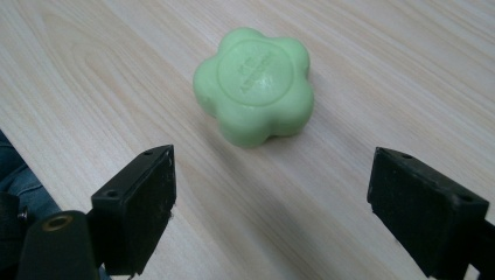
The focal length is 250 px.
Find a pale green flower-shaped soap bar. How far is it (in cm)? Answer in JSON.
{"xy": [253, 90], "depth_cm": 12.4}
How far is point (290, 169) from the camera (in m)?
0.149
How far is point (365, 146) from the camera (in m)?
0.152
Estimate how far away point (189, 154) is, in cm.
15.3
